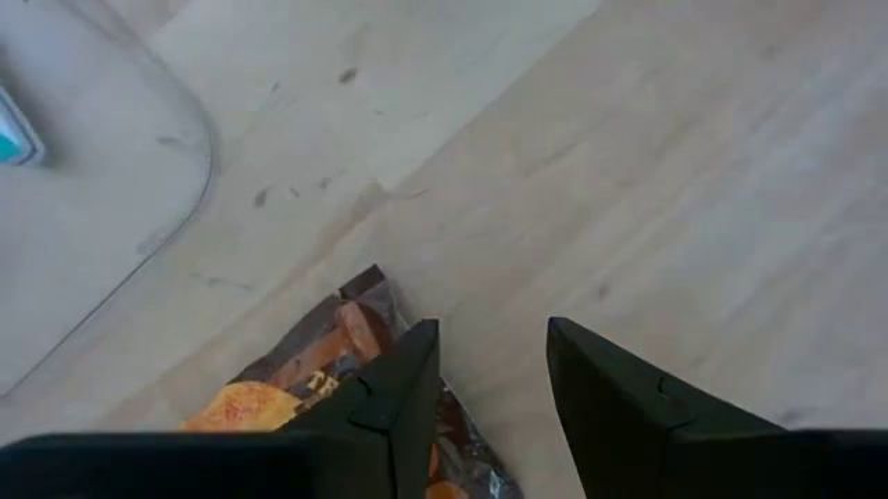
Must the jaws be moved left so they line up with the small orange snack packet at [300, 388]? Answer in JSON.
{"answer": true}

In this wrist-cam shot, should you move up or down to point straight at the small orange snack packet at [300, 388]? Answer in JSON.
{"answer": "down"}

